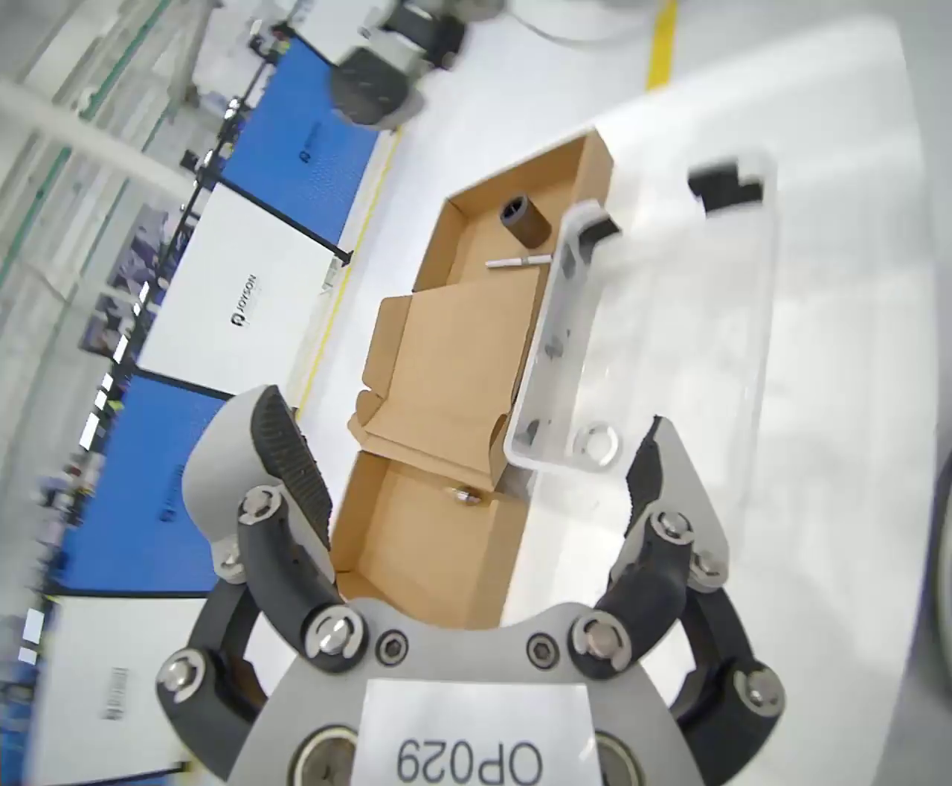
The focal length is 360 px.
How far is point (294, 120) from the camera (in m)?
2.669
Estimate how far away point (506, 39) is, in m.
2.388
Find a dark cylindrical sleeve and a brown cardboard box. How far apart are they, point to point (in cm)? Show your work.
Dark cylindrical sleeve: at (525, 220), depth ≈ 51.9 cm
Brown cardboard box: at (446, 350), depth ≈ 55.2 cm
Difference across the image ≈ 22.1 cm
Depth difference = 55.2 - 51.9 = 3.3 cm
Total distance = √(difference across the image² + depth difference²) = √(22.1² + 3.3²) = 22.3 cm
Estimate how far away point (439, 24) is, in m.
0.171
